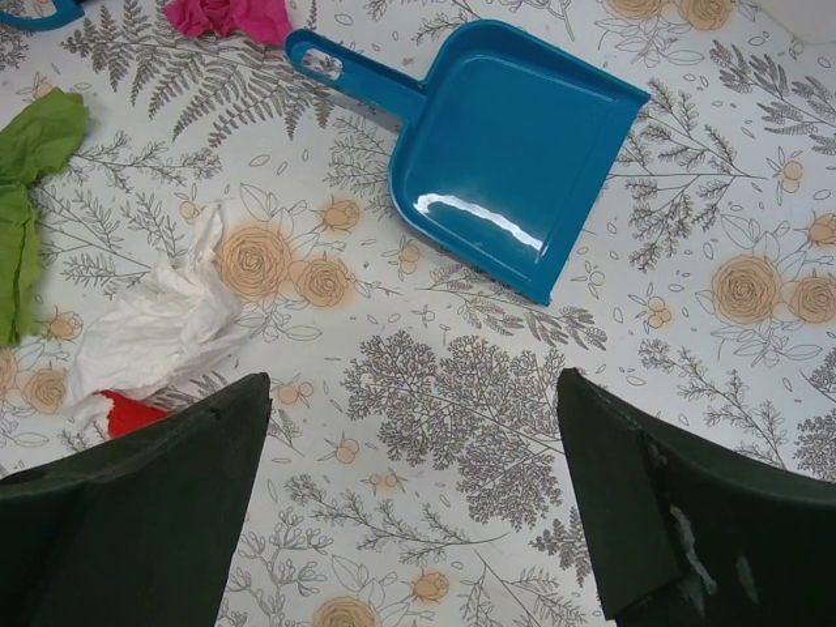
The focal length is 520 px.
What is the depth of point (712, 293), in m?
0.29
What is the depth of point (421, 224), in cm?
28.0
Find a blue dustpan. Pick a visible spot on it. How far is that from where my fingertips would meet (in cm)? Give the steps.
Where the fingertips would meet: pixel (413, 385), depth ≈ 14.9 cm
Blue dustpan: pixel (517, 127), depth ≈ 28.4 cm
Ahead = object depth - fingertip depth = 28.4 - 14.9 = 13.5 cm
Right of the fingertips ≈ 5.7 cm
Down from the fingertips ≈ -12.6 cm
Total distance = sqrt(ahead^2 + right^2 + down^2) = sqrt(13.5^2 + 5.7^2 + (-12.6)^2) = 19.3 cm
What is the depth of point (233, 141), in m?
0.29
